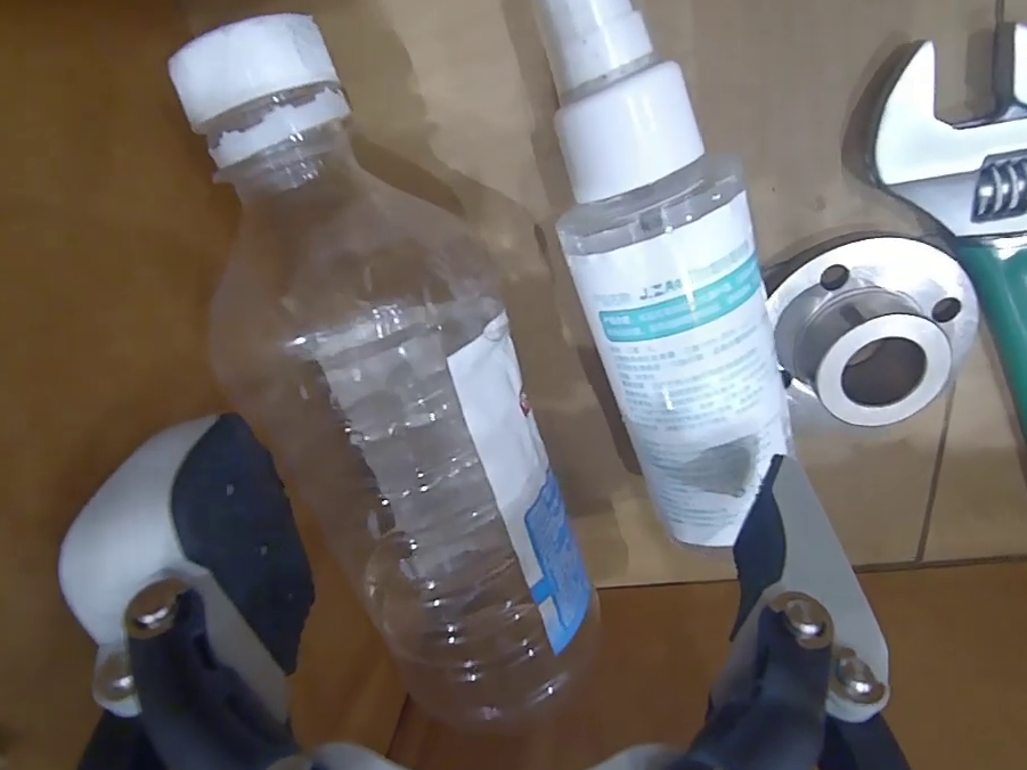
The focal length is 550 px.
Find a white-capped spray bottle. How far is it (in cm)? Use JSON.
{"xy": [633, 178], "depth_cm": 11.3}
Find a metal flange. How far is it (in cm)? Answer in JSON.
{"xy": [875, 319], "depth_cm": 13.3}
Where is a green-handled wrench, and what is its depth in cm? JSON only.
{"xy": [987, 178], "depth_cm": 12.0}
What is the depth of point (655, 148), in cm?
11.0
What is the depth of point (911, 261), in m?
0.134
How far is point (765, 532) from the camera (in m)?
0.108
